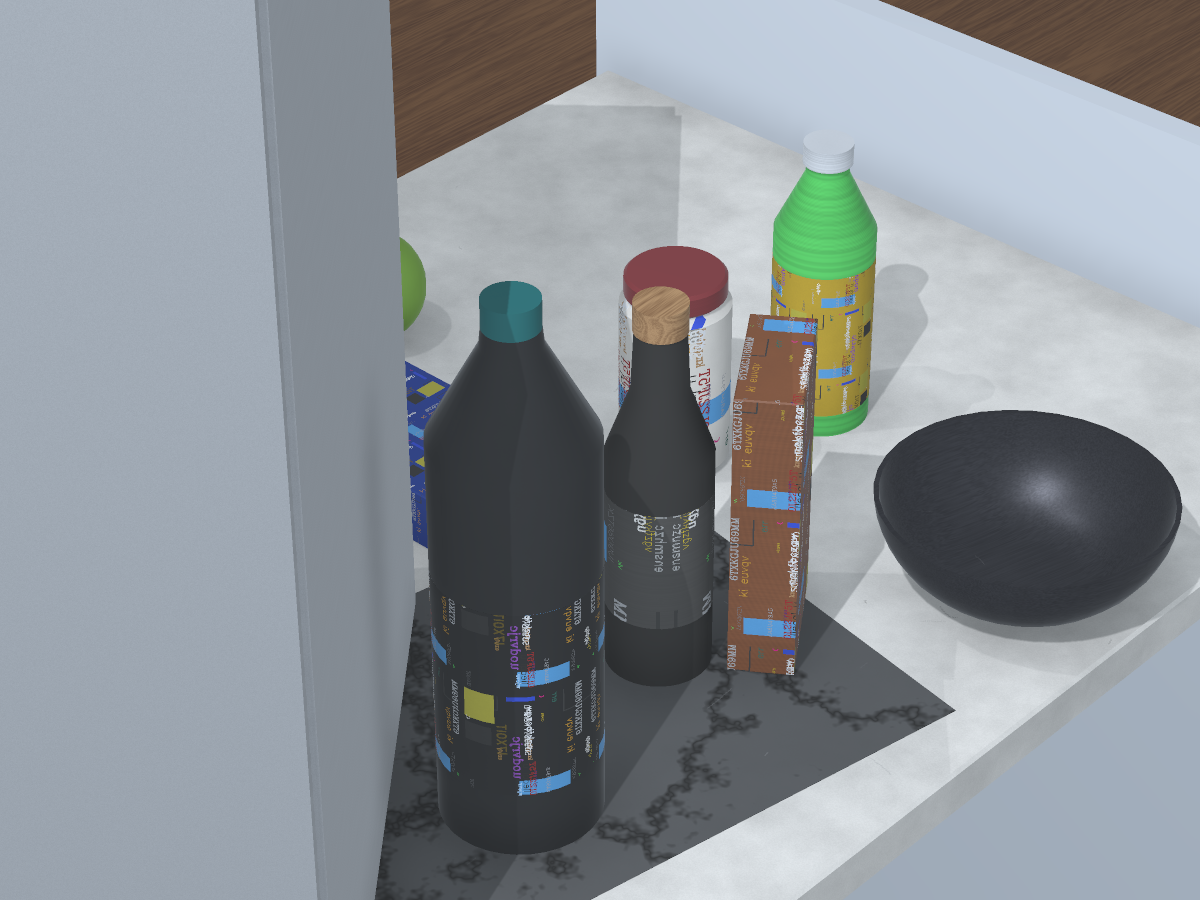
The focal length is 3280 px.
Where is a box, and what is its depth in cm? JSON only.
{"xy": [771, 493], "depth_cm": 174.5}
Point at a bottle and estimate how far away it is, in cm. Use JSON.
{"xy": [829, 276], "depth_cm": 194.0}
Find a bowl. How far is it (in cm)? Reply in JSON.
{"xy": [1026, 515], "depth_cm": 192.1}
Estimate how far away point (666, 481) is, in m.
1.727
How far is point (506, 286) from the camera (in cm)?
156.0
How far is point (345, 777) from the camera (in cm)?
151.7
